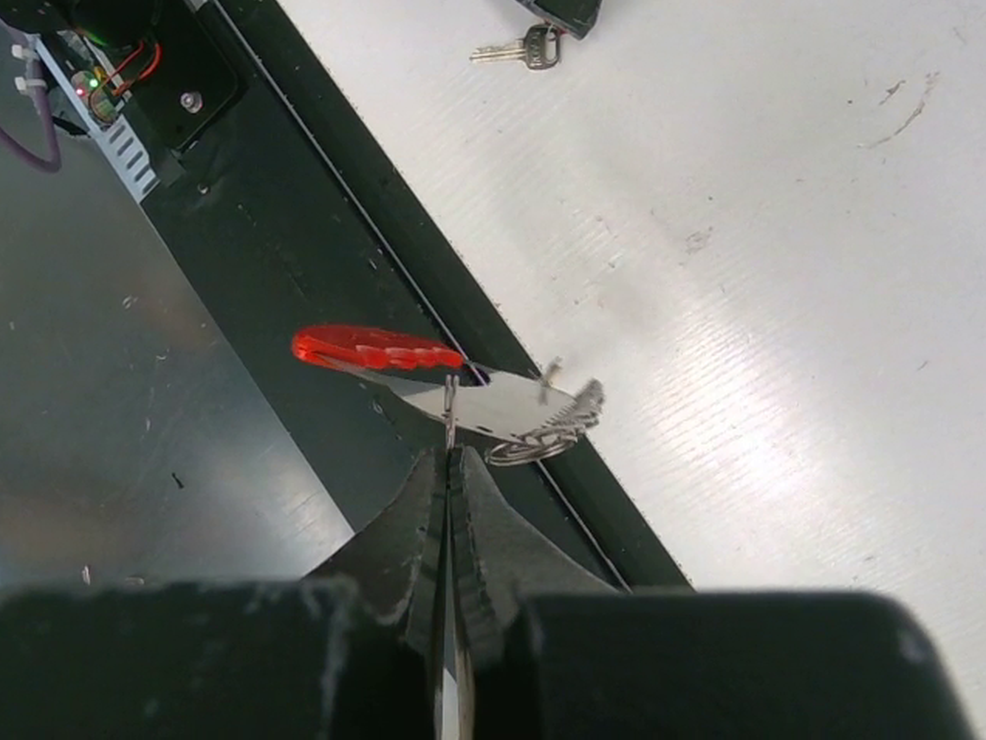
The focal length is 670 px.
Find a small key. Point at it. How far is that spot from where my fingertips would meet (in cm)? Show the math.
Where the fingertips would meet: at (449, 454), depth: about 14.9 cm
Small key: at (537, 50), depth: about 38.2 cm
Ahead = object depth - fingertip depth = 38.2 - 14.9 = 23.3 cm
Right of the fingertips: about 4.9 cm
Down from the fingertips: about -20.4 cm
Distance = sqrt(ahead^2 + right^2 + down^2) = sqrt(23.3^2 + 4.9^2 + (-20.4)^2) = 31.4 cm
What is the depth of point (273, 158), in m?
0.437
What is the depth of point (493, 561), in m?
0.082
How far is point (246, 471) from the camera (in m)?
0.468
